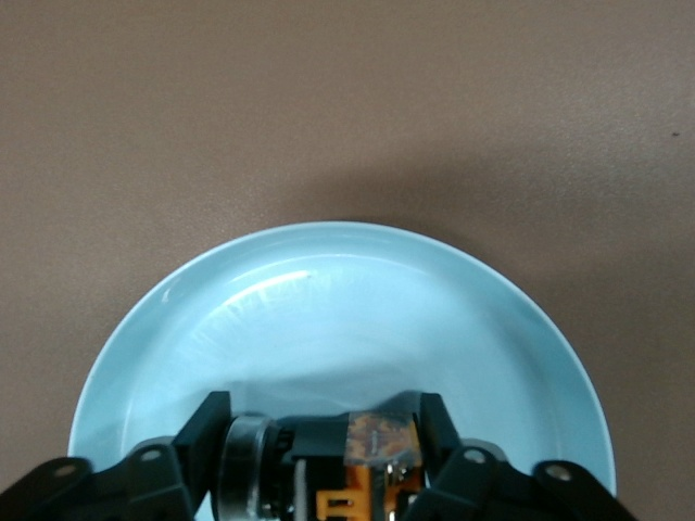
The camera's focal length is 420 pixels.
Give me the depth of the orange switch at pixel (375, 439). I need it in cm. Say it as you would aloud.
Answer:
thirteen centimetres
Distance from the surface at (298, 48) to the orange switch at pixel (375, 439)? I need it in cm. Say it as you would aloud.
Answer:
fourteen centimetres
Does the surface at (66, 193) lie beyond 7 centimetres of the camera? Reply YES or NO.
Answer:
YES
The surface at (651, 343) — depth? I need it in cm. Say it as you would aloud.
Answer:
fifteen centimetres
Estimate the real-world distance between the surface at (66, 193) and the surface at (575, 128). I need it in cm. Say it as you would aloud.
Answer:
nineteen centimetres
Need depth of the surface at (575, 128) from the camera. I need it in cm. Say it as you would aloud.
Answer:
fifteen centimetres
